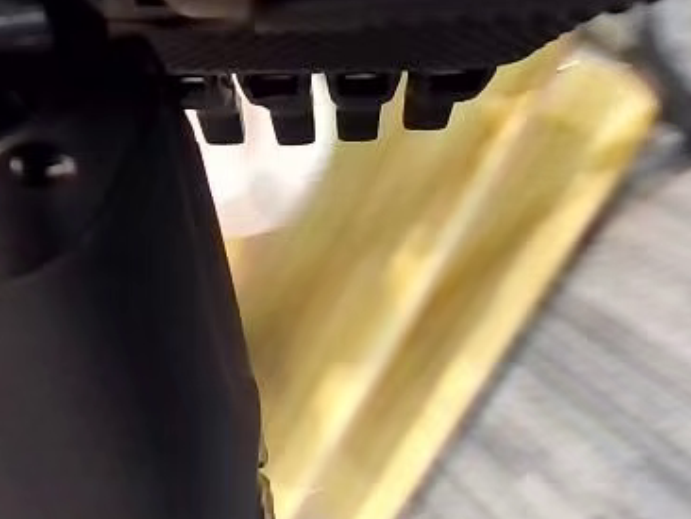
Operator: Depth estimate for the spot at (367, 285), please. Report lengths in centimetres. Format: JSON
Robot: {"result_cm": 43.5}
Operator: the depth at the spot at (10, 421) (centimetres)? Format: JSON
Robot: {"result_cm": 4.5}
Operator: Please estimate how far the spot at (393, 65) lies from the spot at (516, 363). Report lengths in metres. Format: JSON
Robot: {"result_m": 0.633}
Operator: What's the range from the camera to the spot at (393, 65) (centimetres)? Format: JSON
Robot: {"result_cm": 6.6}
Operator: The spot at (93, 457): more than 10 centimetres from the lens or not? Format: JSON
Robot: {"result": false}
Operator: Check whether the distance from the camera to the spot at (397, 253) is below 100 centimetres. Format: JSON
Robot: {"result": true}
